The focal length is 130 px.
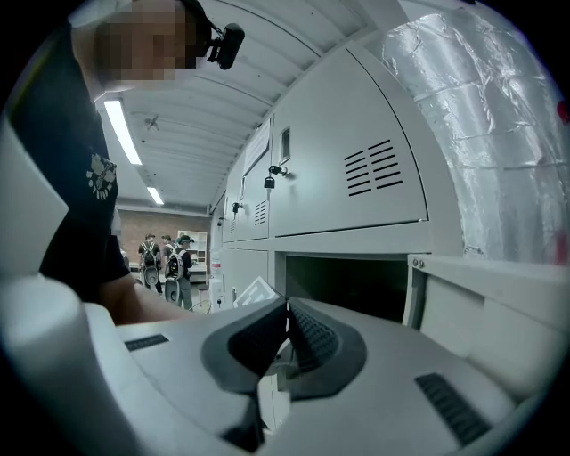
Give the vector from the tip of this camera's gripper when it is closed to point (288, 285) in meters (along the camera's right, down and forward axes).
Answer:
(0.010, 0.075, 0.191)

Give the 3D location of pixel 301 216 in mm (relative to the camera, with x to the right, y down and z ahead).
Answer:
(26, -23, 233)

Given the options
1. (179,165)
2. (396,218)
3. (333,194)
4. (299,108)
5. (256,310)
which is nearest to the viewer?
(256,310)

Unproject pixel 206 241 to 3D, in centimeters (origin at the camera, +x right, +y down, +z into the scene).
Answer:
(-267.9, 39.2, 408.3)

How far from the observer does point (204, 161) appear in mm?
2094

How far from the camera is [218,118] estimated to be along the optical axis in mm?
1291

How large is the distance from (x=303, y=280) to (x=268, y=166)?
325mm

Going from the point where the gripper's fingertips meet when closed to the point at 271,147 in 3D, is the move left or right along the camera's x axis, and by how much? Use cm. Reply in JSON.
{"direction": "left", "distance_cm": 3.9}

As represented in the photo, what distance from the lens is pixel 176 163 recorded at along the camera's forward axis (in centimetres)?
195.9

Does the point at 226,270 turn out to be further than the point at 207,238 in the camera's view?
No

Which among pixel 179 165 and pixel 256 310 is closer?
pixel 256 310

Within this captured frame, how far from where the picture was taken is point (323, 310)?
8.4cm

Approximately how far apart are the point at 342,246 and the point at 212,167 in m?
2.917

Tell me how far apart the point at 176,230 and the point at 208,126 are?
12.403 feet

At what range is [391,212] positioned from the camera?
12.1cm

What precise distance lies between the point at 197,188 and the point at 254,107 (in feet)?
8.767

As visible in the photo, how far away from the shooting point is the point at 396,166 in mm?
115

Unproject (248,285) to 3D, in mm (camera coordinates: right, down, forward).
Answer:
(-118, 173, 394)

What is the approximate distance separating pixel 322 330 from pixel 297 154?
28.6 cm

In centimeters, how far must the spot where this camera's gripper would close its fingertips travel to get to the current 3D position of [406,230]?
13.6

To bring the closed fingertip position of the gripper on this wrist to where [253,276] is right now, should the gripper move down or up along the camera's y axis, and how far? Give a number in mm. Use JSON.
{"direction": "down", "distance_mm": 82}

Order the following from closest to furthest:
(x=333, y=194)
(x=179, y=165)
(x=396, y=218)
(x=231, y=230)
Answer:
(x=396, y=218), (x=333, y=194), (x=231, y=230), (x=179, y=165)

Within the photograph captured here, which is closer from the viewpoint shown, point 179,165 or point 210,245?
point 179,165

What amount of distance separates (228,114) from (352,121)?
1.835 m

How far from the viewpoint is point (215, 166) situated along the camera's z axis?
2277mm

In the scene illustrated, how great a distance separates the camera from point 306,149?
23.4 cm

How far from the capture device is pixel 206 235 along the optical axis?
4.109 meters
